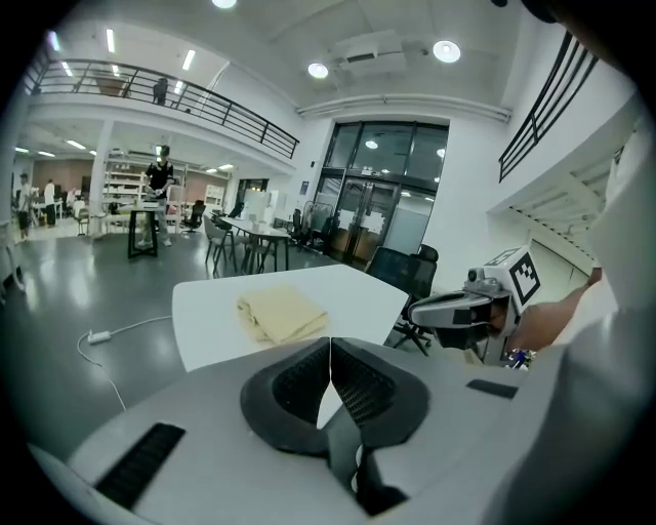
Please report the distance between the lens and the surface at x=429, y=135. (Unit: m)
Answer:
3.03 metres.
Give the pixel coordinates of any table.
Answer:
x=205, y=317
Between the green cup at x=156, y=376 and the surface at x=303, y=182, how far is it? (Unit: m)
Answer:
Not in frame.
